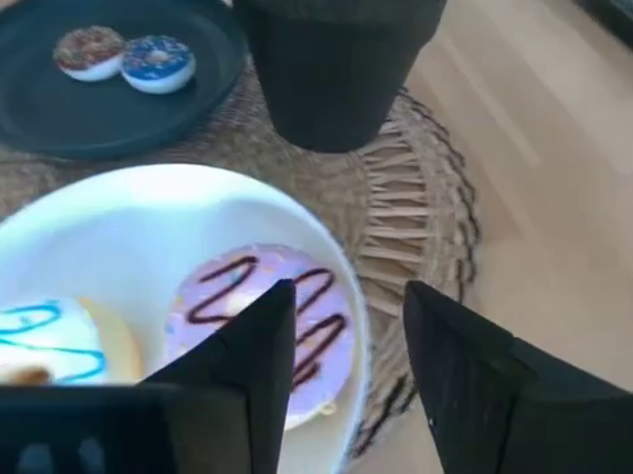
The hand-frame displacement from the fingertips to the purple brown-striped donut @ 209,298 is 5 cm to the left, 3 cm down and 7 cm forward.
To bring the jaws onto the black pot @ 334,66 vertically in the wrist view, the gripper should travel 6 cm up.
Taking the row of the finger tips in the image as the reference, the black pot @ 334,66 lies above it.
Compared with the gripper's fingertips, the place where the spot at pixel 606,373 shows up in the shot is lower.
